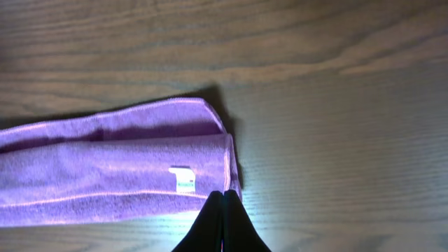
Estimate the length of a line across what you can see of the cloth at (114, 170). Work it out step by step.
Physical size ≈ 12.0 cm
Endpoints: (107, 113), (121, 219)
Size in pixels = √((121 - 107)² + (219 - 113)²) = 107 px
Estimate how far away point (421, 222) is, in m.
0.240
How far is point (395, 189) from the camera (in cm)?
23.5
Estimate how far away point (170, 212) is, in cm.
24.7
